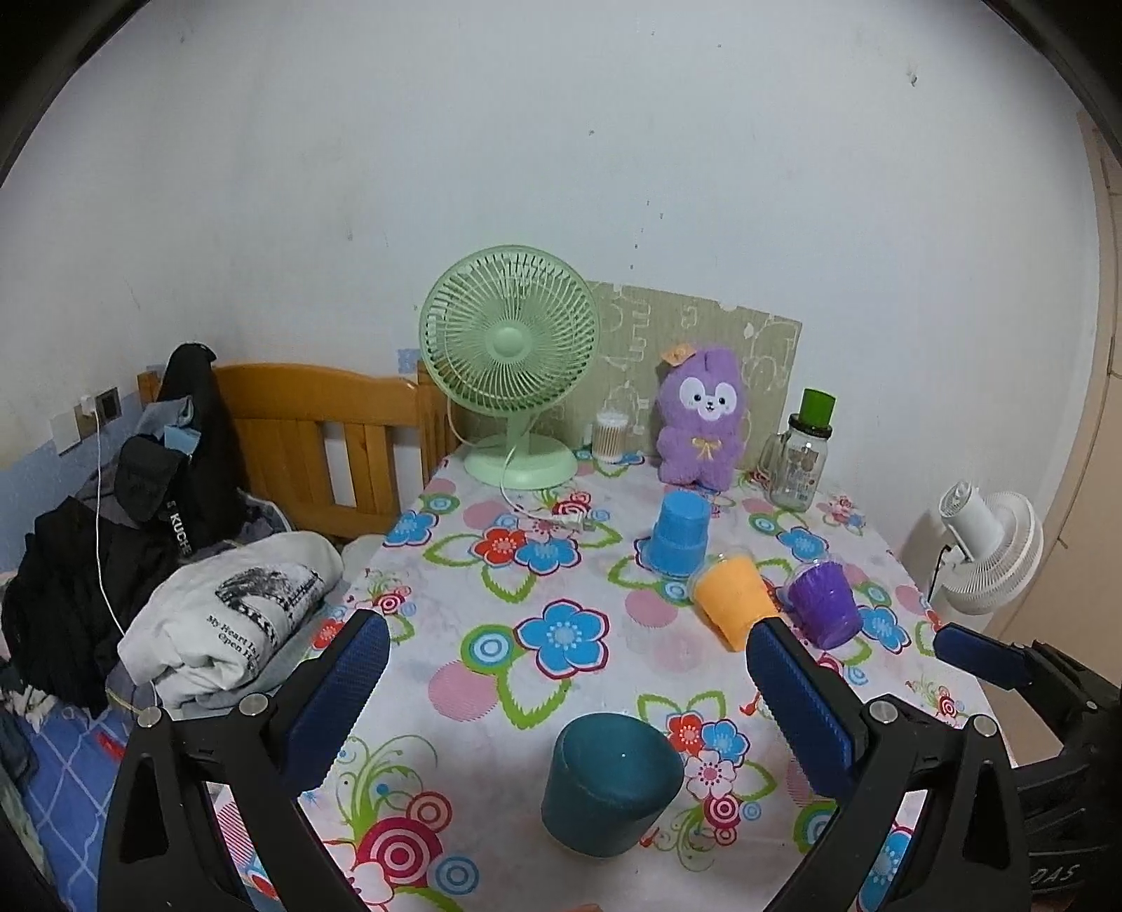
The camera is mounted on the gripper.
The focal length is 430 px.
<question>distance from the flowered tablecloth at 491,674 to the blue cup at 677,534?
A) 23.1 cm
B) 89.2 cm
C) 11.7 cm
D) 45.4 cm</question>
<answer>A</answer>
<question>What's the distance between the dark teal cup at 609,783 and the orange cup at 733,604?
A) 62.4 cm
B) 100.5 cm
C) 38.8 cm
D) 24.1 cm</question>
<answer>D</answer>
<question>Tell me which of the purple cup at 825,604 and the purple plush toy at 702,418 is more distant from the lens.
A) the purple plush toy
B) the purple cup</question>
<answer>A</answer>
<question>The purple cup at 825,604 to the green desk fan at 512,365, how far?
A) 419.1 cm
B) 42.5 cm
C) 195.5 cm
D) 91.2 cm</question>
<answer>B</answer>
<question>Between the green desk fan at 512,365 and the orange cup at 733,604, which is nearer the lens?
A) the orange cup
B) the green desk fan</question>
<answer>A</answer>
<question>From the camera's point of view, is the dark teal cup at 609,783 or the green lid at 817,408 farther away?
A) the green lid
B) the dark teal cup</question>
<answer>A</answer>
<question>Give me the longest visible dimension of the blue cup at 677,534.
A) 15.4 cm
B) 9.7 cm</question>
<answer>B</answer>
